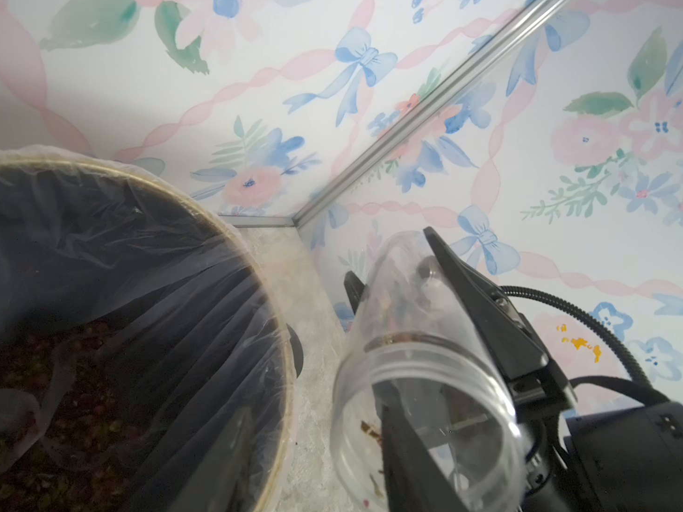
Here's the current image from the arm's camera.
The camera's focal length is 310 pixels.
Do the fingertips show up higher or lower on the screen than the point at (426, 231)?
Lower.
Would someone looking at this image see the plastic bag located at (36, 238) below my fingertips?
No.
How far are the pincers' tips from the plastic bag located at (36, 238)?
23.0 centimetres.
